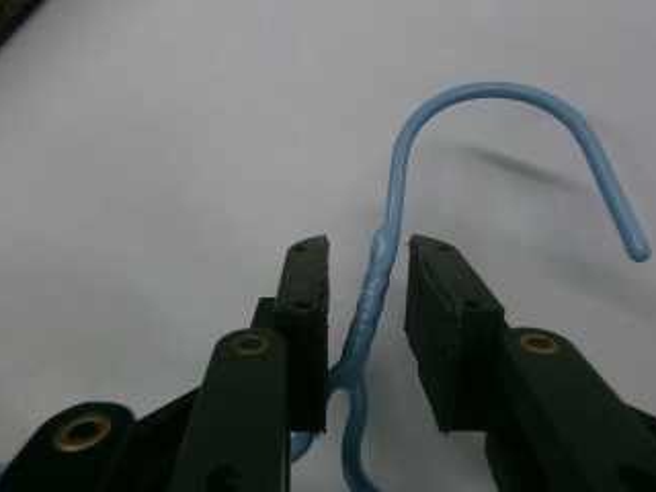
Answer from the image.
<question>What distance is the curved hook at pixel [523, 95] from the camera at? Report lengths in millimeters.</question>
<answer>Roughly 134 mm.</answer>
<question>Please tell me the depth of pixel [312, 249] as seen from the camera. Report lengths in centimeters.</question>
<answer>Estimated at 9.5 cm.</answer>
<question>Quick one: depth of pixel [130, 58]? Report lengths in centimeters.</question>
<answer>Close to 20.5 cm.</answer>
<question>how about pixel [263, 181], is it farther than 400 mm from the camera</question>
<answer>nope</answer>
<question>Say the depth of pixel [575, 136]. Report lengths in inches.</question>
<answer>Roughly 5.0 in from the viewpoint.</answer>
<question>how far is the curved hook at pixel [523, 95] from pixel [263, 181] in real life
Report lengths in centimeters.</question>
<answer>I get 8.7 cm.</answer>
